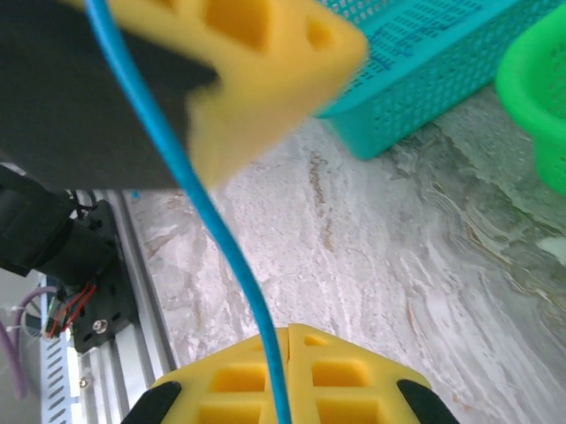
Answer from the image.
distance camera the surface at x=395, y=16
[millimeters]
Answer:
Depth: 449 millimeters.
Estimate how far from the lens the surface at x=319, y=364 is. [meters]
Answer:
0.07 meters, roughly.
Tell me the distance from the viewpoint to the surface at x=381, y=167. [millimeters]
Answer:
Maybe 332 millimeters.
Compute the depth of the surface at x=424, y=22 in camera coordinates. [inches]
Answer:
Depth: 17 inches.
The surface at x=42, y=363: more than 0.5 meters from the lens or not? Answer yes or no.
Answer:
no
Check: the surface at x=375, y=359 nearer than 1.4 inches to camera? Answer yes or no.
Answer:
no
